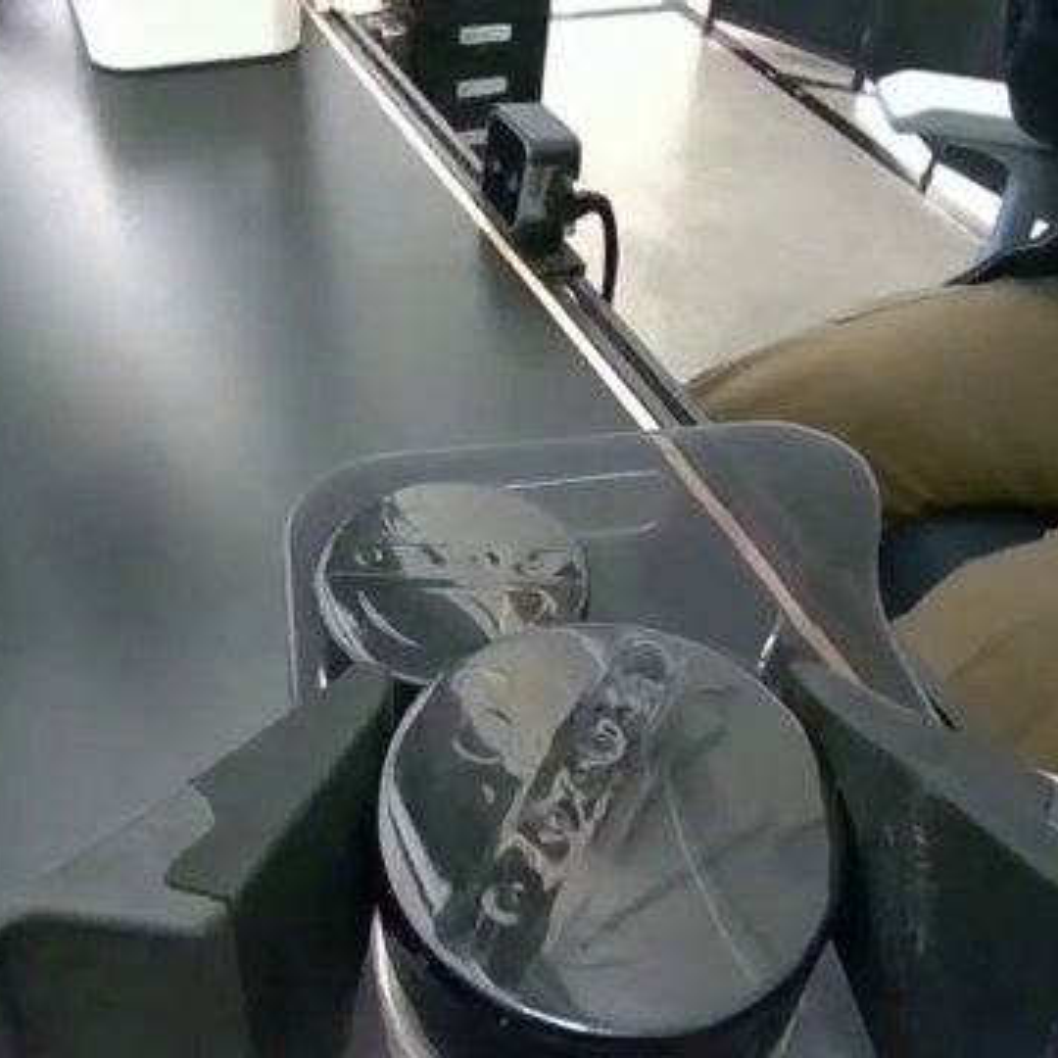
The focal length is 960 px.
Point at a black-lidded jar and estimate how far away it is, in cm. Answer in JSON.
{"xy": [609, 841], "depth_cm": 8.2}
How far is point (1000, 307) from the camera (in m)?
0.756
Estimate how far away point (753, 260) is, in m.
2.015
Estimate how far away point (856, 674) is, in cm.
27.6
